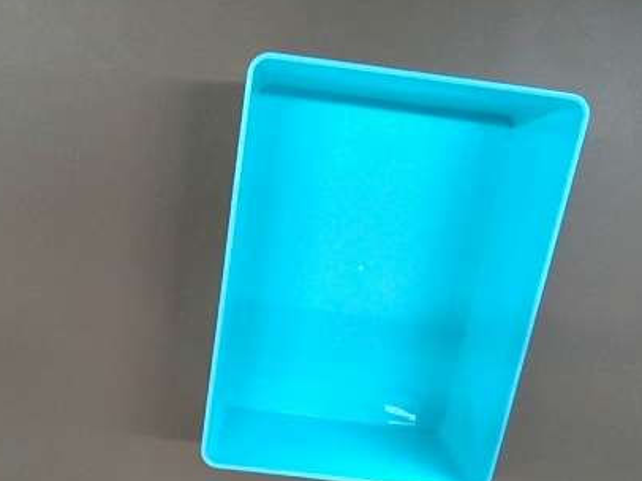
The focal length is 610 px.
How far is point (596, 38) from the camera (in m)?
0.502
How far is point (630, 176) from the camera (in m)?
0.532
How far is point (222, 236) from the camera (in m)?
0.554
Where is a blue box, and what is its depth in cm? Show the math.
Location: (397, 204)
Edge pixels: (226, 258), (540, 296)
Size in pixels = √((540 - 226)² + (296 - 258)²) = 316 px
Actual size ≈ 26.1 cm
Distance = focal length · actual size / size in pixels = 610 · 26.1 / 316 = 50.4 cm
